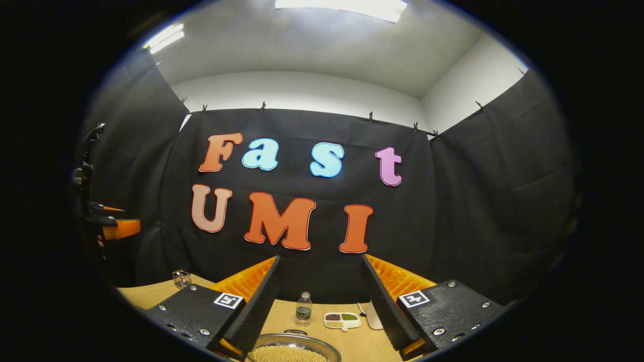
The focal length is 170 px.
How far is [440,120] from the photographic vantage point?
1.885 m

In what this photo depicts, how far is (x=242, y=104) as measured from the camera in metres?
1.783

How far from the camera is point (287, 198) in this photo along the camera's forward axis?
0.846 m

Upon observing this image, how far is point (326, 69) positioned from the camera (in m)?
2.089

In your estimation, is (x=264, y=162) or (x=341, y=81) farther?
(x=341, y=81)

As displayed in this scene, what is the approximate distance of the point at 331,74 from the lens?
2189 mm

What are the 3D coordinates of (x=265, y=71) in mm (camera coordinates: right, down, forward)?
(-892, -2007, 2042)

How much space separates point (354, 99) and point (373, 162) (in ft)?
5.284

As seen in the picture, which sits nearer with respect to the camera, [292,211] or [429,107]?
[292,211]

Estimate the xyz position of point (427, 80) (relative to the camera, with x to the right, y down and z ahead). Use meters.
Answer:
(1.715, -1.880, 1.858)

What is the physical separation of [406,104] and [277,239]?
110.03 inches

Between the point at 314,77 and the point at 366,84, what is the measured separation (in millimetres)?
850

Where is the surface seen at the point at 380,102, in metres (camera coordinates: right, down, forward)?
(0.869, -1.314, 2.130)

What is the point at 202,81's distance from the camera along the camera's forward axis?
5.824ft

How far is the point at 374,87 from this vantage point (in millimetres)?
2262

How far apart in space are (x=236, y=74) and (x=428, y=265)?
3468 millimetres

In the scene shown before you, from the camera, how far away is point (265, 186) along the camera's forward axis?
0.844 meters

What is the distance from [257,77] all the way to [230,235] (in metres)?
2.498

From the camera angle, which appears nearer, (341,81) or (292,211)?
(292,211)

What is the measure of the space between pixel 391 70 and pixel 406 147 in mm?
1931

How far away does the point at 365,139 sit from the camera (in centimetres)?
104.2
